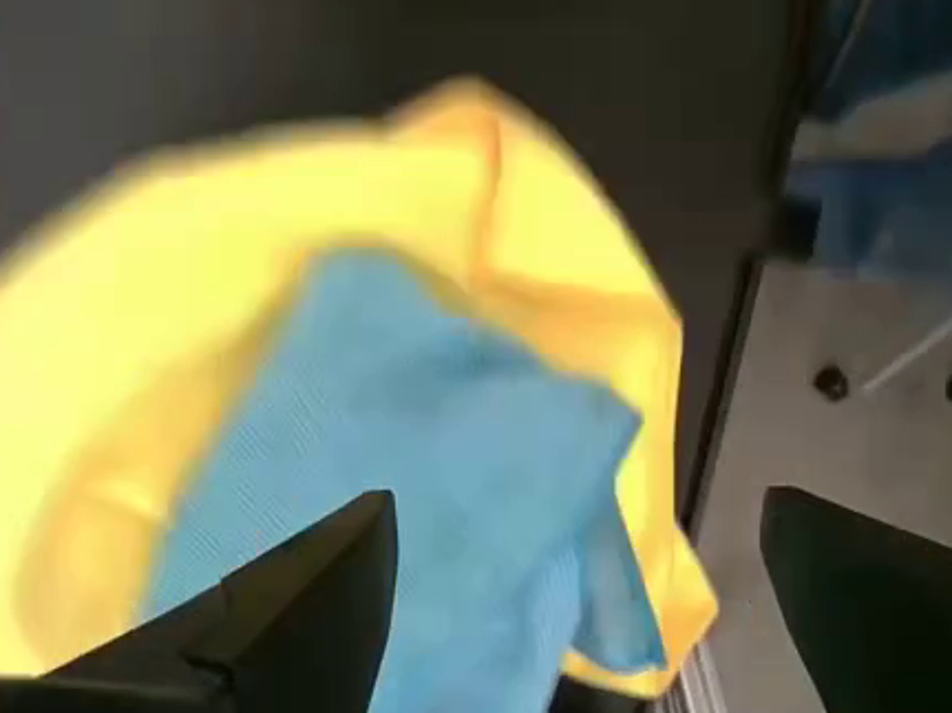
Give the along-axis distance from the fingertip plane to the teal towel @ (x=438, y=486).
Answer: Roughly 3.6 in.
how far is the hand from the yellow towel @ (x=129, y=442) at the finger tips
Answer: It's 6.1 in.
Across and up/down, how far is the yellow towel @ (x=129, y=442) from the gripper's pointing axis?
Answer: Move the gripper 4.8 in left and 1.0 in down.
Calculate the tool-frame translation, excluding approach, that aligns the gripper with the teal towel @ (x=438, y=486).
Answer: Aligning the claw with the teal towel @ (x=438, y=486) in the gripper's frame takes 1.2 in left and 1.5 in down.
